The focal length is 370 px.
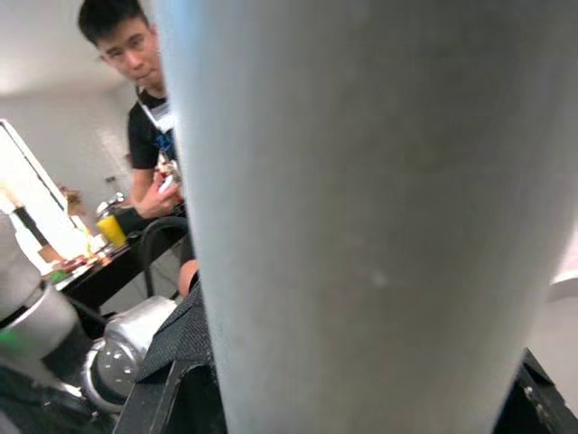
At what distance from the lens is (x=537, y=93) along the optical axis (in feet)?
0.15

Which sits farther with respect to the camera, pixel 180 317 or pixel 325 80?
pixel 180 317

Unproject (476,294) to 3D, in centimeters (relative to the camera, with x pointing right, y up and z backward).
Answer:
(2.7, -1.2, -5.2)

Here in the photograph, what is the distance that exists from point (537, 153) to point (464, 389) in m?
0.04

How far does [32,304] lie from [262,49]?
344mm

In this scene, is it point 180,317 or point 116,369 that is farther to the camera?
point 116,369

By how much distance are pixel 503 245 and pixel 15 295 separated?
34.9 centimetres

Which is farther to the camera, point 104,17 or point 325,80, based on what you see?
point 104,17

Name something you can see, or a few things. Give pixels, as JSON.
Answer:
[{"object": "person", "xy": [144, 118]}]

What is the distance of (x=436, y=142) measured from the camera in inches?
1.81

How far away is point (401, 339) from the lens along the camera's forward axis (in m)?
0.05

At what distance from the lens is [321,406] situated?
61 mm

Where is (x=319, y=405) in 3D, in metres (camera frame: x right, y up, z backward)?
(0.005, -0.032, -0.061)

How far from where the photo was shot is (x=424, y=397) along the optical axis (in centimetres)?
5.9

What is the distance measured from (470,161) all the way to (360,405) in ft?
0.14

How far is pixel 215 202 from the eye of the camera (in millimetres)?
56

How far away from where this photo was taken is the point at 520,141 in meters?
0.05

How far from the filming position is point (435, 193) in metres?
0.05
